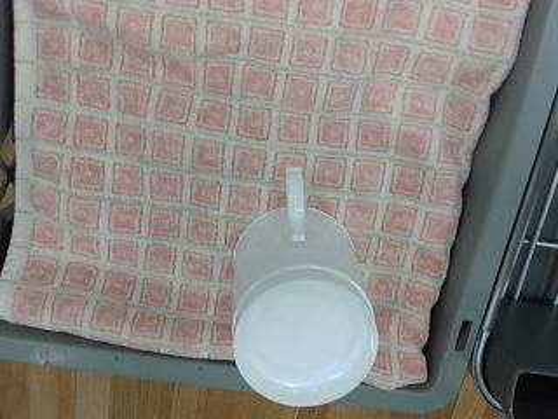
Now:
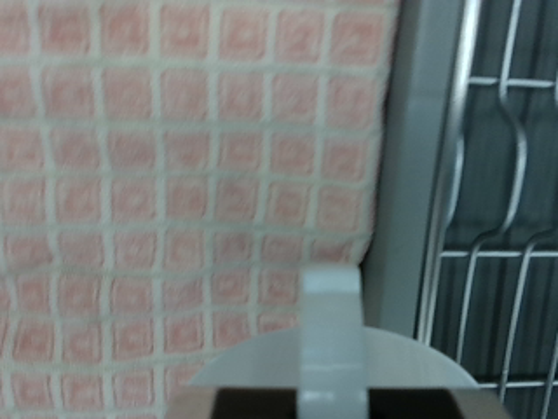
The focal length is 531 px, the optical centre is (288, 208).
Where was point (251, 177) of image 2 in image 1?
out of view
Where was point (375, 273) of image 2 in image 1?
[512, 94]
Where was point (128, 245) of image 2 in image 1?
[306, 44]
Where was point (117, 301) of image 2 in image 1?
[289, 92]
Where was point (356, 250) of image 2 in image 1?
[498, 74]
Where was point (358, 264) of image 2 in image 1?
[492, 92]
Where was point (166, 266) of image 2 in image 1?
[334, 67]
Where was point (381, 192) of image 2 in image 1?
[531, 24]
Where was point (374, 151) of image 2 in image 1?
out of view
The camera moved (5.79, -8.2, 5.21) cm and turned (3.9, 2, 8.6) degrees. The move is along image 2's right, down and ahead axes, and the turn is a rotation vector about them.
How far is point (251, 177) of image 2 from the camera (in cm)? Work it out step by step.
Match in image 1: out of view, so can't triangulate
Estimated depth ≈ 22.6 cm
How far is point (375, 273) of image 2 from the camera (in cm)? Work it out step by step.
Match in image 1: (512, 94)
Lens distortion: small
Without the rotation = (512, 94) rotated by (-3.9, -2, -8.6) degrees = (471, 103)
Shift in y = 103 − 273 = -170 px
Pixels from centre = 103 − 208 = -105 px
Depth = (focal length × move down − pixels from centre × move ahead) ÷ shift = (531 × (-8.2) − (-105) × 5.21) ÷ (-170) = (-4354.2 − (-547.05)) ÷ (-170) = -3807.15 ÷ (-170) = 22.4 cm
